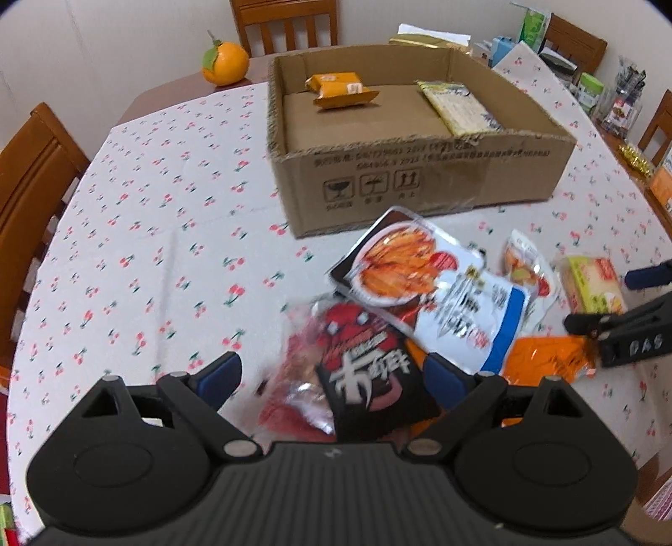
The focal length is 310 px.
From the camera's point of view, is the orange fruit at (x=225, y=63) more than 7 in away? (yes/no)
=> yes
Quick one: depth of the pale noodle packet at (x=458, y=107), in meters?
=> ~0.286 m
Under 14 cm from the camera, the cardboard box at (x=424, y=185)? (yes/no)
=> no
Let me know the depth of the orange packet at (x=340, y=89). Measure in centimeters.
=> ~29.8 cm
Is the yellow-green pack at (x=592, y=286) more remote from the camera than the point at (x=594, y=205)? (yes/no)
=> no
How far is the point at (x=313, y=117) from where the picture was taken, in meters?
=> ~0.310 m
